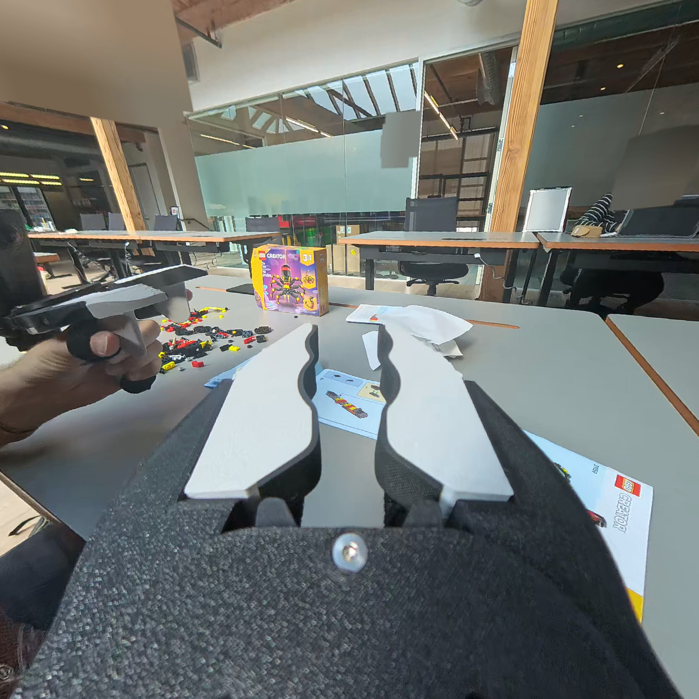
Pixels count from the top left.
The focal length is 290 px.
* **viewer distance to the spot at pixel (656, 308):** 281cm.
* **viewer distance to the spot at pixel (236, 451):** 7cm.
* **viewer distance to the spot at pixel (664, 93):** 257cm.
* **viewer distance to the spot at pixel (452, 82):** 320cm.
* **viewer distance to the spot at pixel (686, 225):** 150cm.
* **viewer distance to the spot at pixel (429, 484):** 6cm.
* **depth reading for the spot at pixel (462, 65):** 311cm.
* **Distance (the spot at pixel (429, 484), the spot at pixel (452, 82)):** 444cm.
